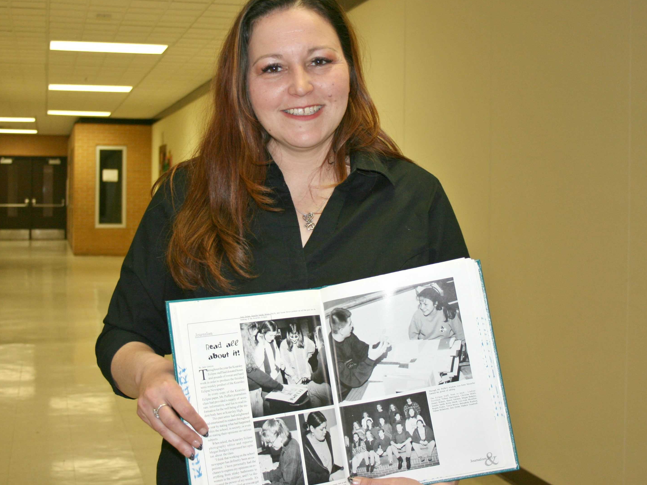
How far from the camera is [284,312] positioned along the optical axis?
106 centimetres

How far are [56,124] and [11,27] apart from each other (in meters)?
11.9

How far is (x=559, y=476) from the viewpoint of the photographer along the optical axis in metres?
3.38

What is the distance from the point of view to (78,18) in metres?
6.81

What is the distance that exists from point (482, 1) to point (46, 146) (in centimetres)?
2062

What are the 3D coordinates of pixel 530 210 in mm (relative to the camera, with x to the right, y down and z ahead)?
(1049, -163, 3503)

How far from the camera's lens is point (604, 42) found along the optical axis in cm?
293

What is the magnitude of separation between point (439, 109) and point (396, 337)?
11.6 ft

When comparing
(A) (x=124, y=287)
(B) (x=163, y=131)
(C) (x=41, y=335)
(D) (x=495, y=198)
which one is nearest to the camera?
(A) (x=124, y=287)

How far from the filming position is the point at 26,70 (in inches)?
395

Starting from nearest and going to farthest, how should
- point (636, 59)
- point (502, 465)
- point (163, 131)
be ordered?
point (502, 465) < point (636, 59) < point (163, 131)

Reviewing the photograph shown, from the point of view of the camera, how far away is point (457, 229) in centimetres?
130

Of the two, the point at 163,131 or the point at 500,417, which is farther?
the point at 163,131

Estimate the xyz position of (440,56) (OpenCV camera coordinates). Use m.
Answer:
(0.74, -1.18, 4.38)

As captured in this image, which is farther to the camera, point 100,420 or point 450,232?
point 100,420

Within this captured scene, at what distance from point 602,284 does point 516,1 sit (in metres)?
1.55

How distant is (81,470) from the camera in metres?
3.84

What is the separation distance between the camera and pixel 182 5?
20.8 ft

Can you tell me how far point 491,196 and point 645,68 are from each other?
1.26 meters

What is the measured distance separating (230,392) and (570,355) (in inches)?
102

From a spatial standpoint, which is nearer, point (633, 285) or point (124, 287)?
point (124, 287)

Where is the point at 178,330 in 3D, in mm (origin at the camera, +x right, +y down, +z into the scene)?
(-209, 127, 1004)

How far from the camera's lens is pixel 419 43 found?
4658mm
